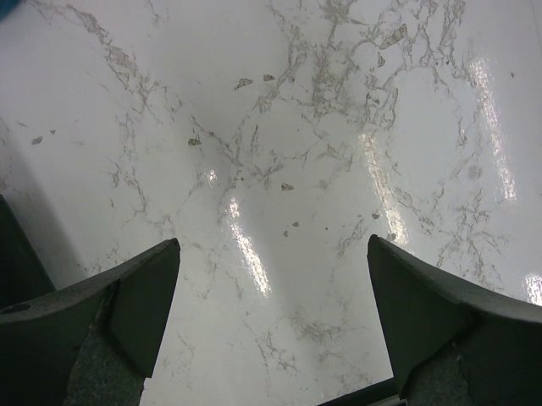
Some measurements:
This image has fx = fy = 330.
estimated depth of pixel column 528, row 247	30 centimetres
true distance pixel column 447, row 345 to pixel column 238, row 102	23 centimetres
range delta pixel column 238, row 102 minus pixel column 476, row 347	20 centimetres
pixel column 90, row 381 to pixel column 121, row 290 straight line	2 centimetres
